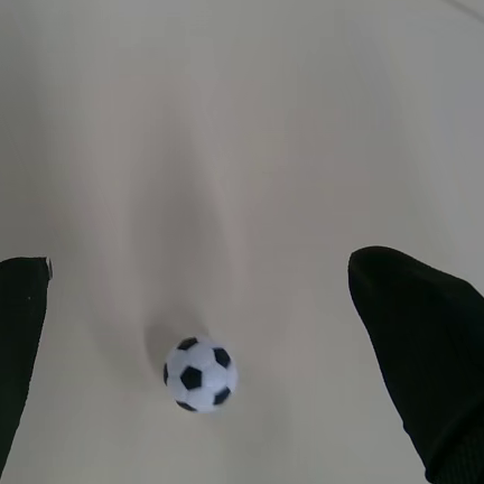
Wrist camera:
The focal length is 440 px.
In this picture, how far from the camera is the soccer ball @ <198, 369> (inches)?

The soccer ball @ <198, 369> sits about 5.4 in away.

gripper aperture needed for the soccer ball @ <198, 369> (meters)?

Close to 0.021 m.

